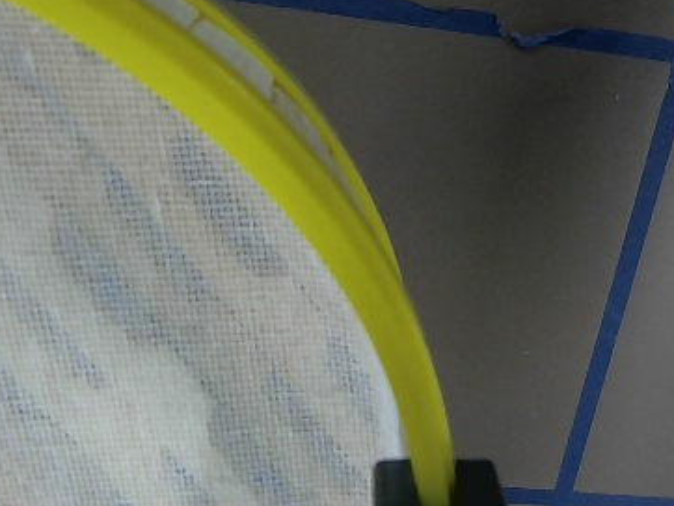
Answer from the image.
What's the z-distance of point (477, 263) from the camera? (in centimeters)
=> ~40.1 centimeters
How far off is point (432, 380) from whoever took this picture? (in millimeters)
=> ~141 millimeters
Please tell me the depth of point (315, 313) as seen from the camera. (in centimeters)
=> ~16.5 centimeters
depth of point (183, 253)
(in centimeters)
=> ~16.3 centimeters
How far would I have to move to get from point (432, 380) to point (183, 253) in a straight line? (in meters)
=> ~0.053 meters
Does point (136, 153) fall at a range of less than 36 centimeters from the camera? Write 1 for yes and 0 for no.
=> 1
